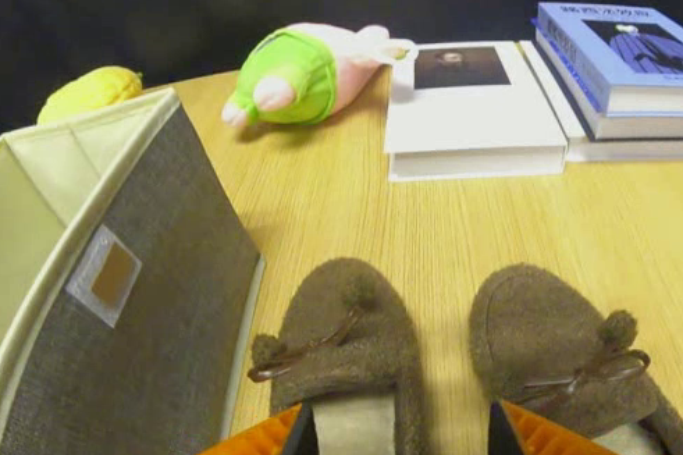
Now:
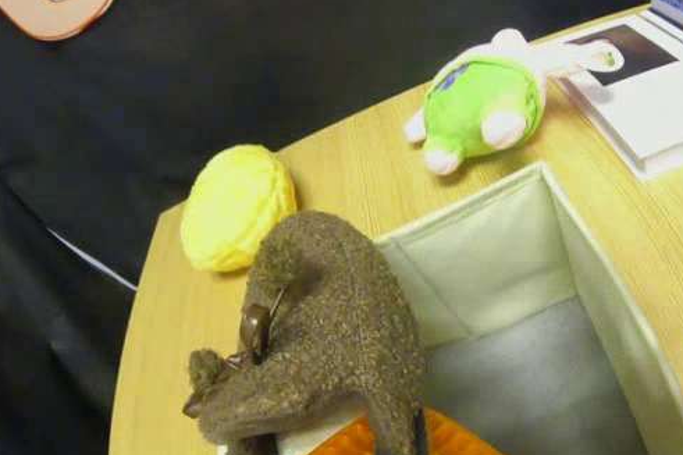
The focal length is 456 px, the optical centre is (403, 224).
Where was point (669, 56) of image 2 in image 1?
[505, 78]
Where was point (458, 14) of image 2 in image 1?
[359, 5]
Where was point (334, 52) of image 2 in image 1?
[242, 14]
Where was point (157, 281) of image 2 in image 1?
hidden
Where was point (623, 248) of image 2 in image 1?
[322, 231]
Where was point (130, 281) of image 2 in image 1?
hidden
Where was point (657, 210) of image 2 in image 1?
[380, 208]
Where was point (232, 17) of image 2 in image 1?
out of view
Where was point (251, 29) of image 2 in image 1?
out of view
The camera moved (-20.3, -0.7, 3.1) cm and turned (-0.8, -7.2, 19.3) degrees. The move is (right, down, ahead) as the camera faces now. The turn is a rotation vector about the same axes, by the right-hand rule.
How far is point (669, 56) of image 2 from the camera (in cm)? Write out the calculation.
In image 1: (505, 78)
Lens distortion: too large to triangulate
Depth ≈ 42.7 cm
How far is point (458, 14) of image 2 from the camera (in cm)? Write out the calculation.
In image 1: (359, 5)
Lens distortion: too large to triangulate
Depth ≈ 63.3 cm
